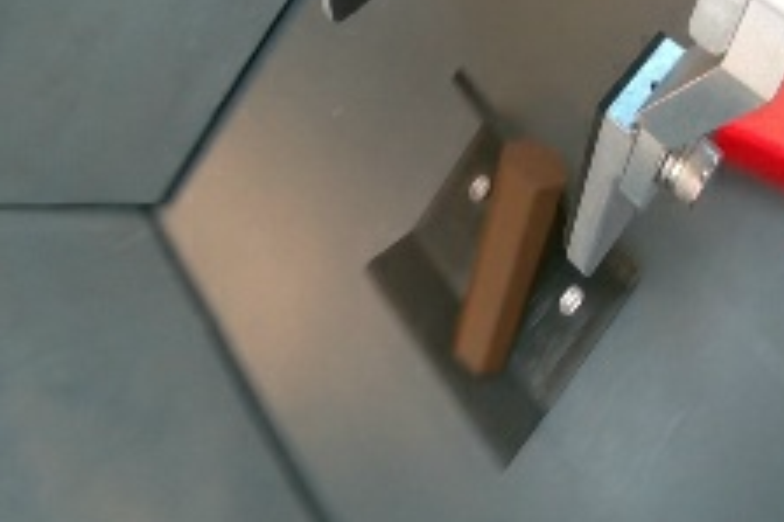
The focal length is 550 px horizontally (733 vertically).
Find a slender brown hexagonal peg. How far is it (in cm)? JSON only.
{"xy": [530, 180], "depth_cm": 25.5}
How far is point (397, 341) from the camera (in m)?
0.360
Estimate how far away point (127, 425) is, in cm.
35.6
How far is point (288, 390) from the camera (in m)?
0.383
